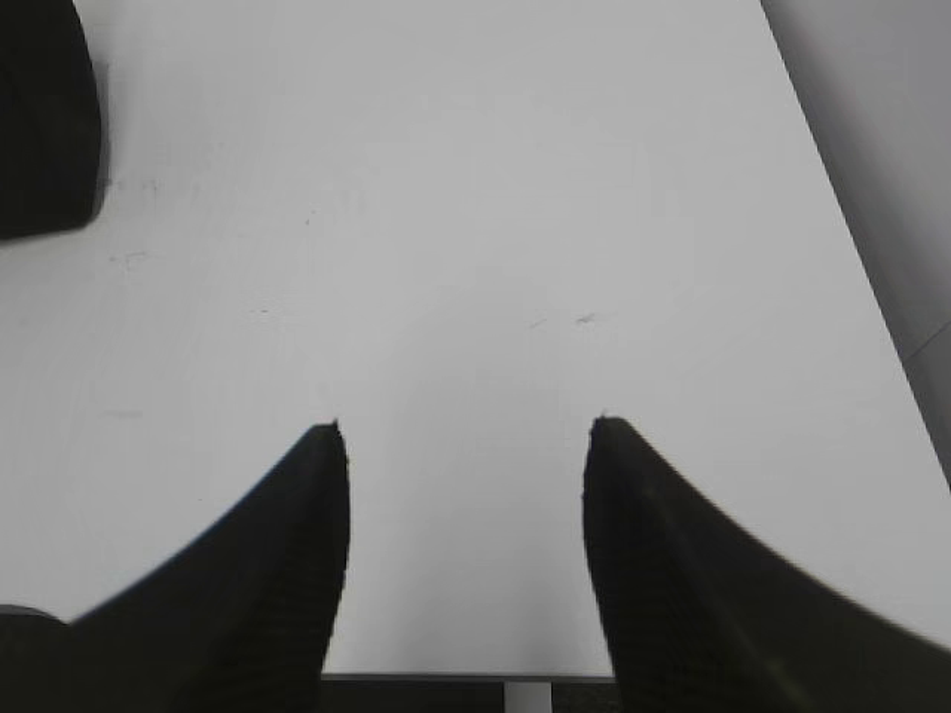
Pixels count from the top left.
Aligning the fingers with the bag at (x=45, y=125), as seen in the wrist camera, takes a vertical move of 13 mm up.
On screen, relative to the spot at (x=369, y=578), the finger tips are higher.
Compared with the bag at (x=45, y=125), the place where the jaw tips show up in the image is lower.
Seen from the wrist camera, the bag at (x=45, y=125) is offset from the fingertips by 213 mm to the left.
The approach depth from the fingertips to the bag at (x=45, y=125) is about 292 mm.
